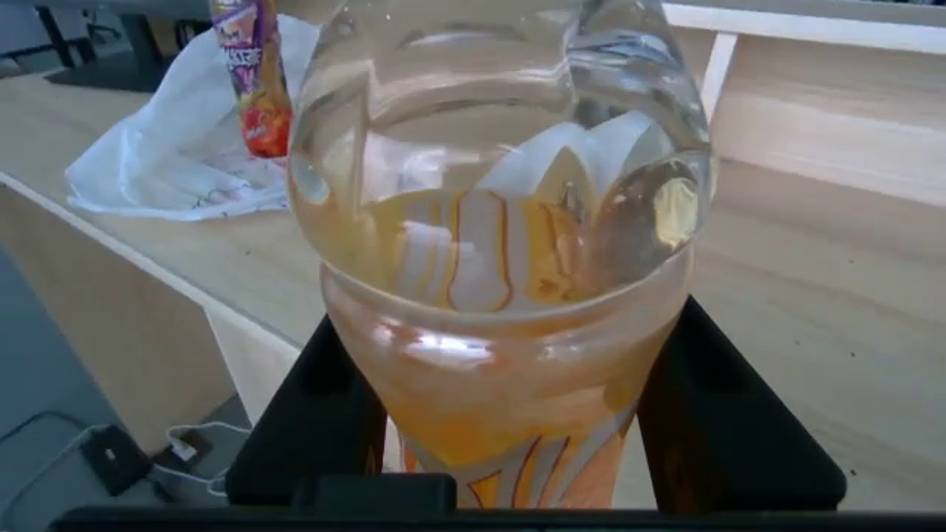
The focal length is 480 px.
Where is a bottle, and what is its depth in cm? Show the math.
Position in the image: (263, 116)
Edges: (231, 80), (282, 73)
Apparent size = √((282 − 231)² + (80 − 73)²) = 51 px
True size ≈ 5.6 cm
Depth = focal length × true size / apparent size = 480 × 5.6 / 51 = 52.7 cm
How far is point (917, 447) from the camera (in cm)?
28.0
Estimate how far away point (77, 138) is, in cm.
67.1
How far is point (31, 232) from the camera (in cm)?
93.4
